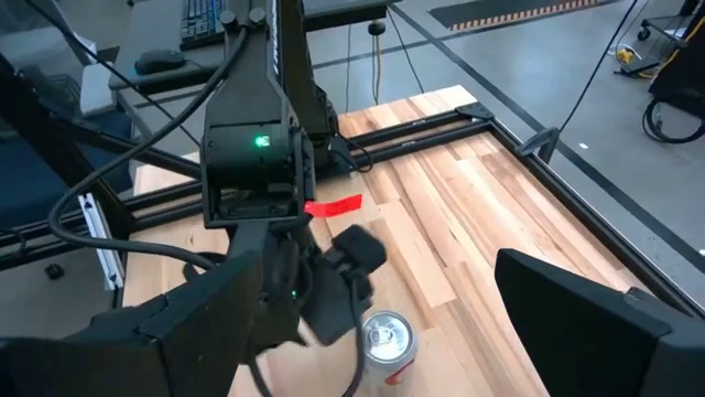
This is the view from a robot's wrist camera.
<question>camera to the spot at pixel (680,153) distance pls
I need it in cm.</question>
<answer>Close to 188.4 cm.</answer>
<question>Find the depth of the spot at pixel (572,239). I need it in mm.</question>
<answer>557 mm.</answer>
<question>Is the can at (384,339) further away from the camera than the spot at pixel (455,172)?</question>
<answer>no</answer>
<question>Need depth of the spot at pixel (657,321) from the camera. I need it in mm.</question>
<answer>The depth is 62 mm.</answer>
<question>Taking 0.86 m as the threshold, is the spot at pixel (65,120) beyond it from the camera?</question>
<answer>no</answer>
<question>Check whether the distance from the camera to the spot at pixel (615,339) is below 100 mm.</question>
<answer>yes</answer>
